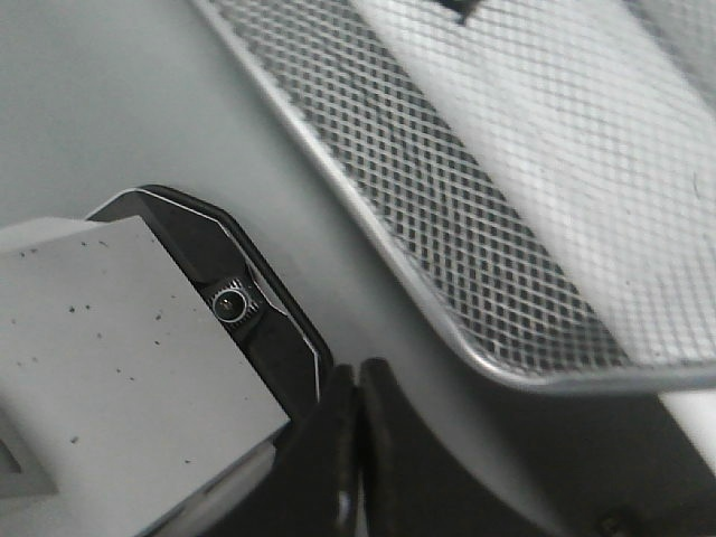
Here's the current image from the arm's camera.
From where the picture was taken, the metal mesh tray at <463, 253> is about 171 millimetres away.
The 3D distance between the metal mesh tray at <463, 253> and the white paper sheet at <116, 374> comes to 496 millimetres.
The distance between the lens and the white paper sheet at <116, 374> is 565 millimetres.
